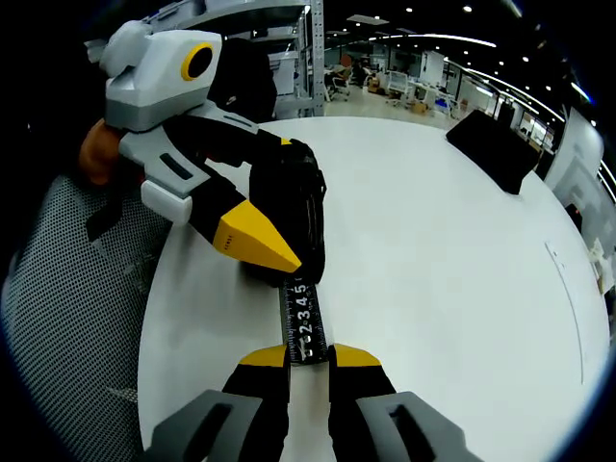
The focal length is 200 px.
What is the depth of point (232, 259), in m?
0.176
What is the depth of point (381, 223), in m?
0.194
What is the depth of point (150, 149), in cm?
8.5
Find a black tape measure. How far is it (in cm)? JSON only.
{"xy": [304, 334], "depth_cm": 11.3}
